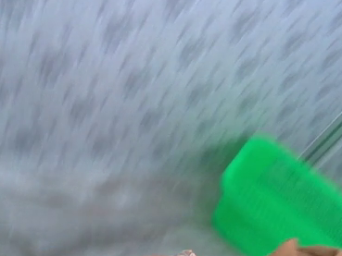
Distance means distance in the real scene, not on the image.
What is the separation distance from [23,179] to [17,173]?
1.4cm

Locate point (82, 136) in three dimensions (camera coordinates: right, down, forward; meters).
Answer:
(-0.134, 0.013, 0.557)

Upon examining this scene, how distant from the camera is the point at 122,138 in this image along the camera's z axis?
23.32 inches

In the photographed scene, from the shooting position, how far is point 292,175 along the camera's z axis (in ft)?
2.42

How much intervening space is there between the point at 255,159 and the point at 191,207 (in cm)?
18.2

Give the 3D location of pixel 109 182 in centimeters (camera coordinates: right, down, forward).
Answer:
(-9.7, 8.8, 58.2)

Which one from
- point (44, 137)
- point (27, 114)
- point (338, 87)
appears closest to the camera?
point (27, 114)

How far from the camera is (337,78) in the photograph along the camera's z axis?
710 mm

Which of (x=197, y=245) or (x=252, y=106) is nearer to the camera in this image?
(x=197, y=245)

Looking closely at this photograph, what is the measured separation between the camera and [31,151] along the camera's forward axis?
0.54m

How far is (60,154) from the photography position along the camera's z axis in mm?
566

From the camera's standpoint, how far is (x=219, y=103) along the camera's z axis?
628 mm

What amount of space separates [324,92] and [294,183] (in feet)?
0.65

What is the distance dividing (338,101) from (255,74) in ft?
0.92

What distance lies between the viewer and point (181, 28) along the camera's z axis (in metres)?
0.49

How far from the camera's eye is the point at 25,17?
1.314 feet

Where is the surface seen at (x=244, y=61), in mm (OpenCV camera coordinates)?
(116, -105, 577)

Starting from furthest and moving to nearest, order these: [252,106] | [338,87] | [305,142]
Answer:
[305,142] > [338,87] > [252,106]

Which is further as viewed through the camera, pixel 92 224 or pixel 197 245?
pixel 197 245

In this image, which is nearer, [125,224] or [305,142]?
[125,224]

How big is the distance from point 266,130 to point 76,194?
0.41 meters

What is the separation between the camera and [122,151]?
61.6cm

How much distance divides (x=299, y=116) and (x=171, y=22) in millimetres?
404
